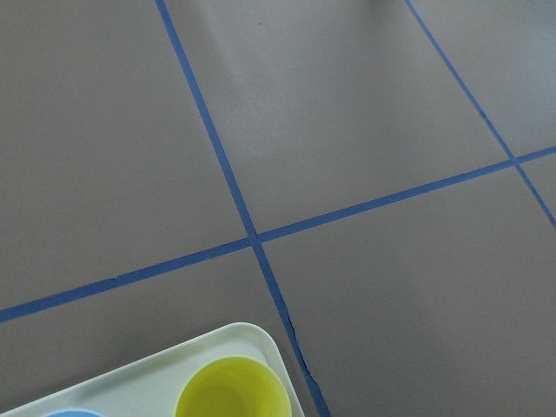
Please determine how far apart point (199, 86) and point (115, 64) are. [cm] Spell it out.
Nine centimetres.
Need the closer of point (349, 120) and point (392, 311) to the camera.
Point (392, 311).
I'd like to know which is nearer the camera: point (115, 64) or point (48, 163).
Point (48, 163).
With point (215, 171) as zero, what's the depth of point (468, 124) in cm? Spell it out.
Fourteen centimetres.
